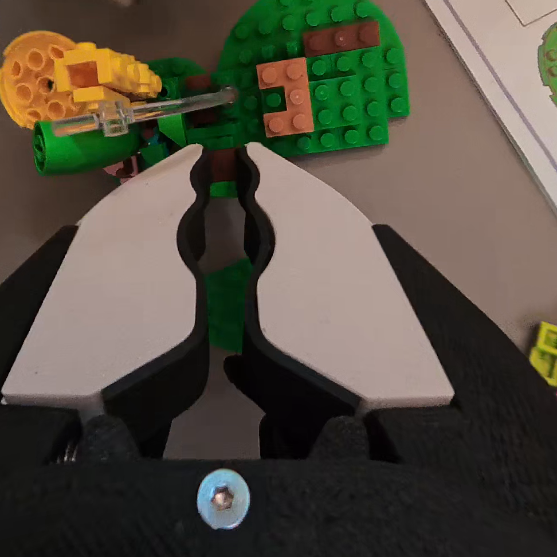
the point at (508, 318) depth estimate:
15.7 centimetres
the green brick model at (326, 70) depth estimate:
14.3 centimetres
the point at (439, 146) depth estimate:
15.4 centimetres
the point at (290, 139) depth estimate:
15.2 centimetres
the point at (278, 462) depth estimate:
5.9 centimetres
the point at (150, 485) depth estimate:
5.6 centimetres
